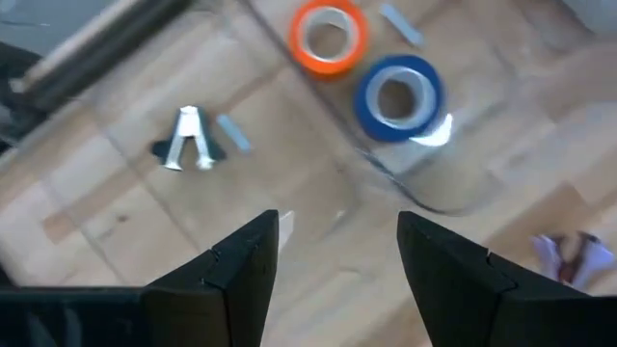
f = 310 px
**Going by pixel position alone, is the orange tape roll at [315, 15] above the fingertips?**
yes

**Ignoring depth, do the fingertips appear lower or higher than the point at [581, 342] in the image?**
higher

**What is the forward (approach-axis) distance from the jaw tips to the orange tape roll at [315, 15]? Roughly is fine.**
17 cm

